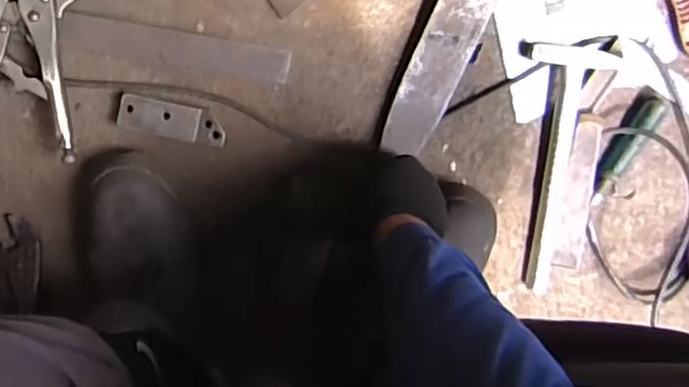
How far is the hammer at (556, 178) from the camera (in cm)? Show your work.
Opposite edges: (547, 42), (543, 293)
Actual size across the view ≈ 28.2 cm
Size in the image = √((547 − 543)² + (293 − 42)²) = 251 px
Focal length ≈ 630 px
Depth = focal length × actual size / size in the image = 630 × 28.2 / 251 = 70.8 cm
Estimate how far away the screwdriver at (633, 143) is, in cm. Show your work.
Opposite edges: (665, 97), (591, 200)
Actual size across the view ≈ 14.1 cm
Size in the image = √((665 − 591)² + (200 − 97)²) = 127 px
Depth = focal length × actual size / size in the image = 630 × 14.1 / 127 = 69.9 cm
